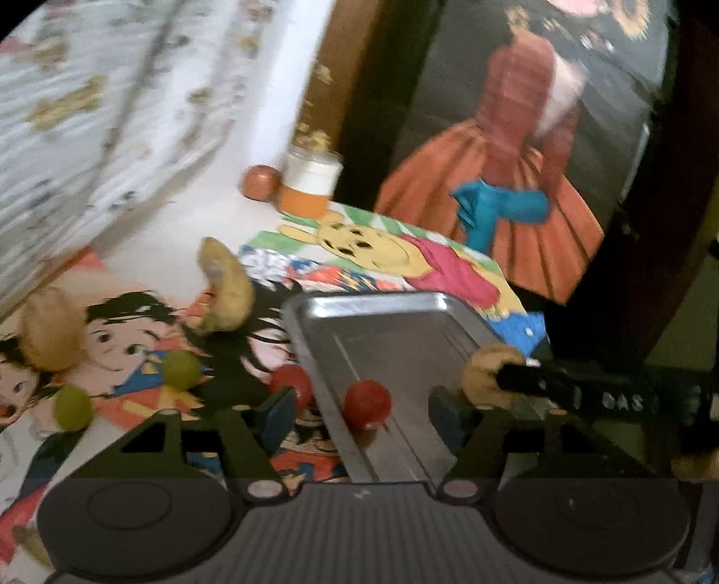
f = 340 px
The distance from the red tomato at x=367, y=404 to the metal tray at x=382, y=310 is 5.7 inches.
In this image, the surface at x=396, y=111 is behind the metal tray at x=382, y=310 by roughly 13.0 inches.
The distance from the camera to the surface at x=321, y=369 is 9.5 inches.
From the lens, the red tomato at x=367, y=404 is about 7.6 inches away.
